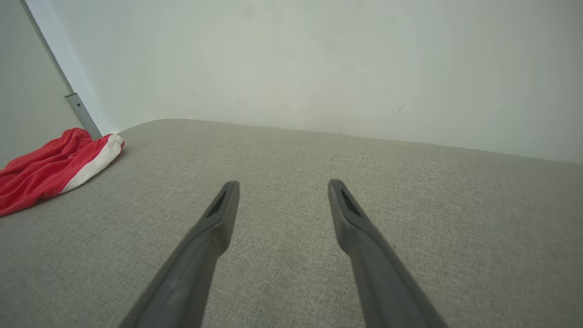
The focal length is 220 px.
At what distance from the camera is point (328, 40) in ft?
1.402

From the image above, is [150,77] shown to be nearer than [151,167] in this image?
No

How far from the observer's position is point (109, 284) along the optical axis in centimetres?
16.6

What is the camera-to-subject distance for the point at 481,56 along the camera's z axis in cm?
34.2

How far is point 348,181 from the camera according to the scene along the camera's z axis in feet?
0.791

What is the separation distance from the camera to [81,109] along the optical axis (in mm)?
836

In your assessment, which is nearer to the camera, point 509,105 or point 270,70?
point 509,105

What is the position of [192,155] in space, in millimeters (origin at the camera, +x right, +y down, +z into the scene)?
(-139, -11, 319)

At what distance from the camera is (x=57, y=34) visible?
72.8 centimetres

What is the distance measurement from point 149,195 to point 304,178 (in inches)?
6.81

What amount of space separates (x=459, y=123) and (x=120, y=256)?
52.7cm

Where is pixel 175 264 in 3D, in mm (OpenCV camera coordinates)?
(-33, 29, 63)

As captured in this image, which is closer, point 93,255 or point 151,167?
point 93,255

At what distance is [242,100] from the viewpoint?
57.9cm

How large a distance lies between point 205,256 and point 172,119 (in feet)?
1.598

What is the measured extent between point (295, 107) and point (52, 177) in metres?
0.431

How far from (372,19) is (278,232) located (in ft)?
1.280

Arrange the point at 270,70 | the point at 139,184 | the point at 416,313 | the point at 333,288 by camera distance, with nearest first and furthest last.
the point at 416,313
the point at 333,288
the point at 139,184
the point at 270,70

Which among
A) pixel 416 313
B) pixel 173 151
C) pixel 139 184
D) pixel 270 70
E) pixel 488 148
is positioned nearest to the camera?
pixel 416 313

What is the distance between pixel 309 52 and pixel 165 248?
42.4cm

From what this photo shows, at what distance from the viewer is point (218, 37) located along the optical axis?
0.520 metres

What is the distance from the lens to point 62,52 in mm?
748

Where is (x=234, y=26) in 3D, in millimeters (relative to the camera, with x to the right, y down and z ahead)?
(-124, -303, 492)
